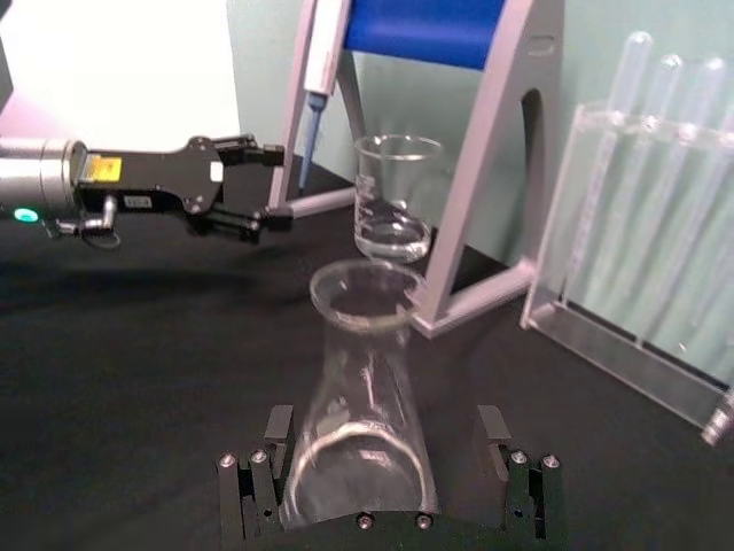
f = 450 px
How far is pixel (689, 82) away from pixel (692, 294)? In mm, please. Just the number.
166
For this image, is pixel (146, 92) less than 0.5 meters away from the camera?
no
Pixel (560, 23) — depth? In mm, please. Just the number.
311
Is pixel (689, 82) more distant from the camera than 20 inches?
no
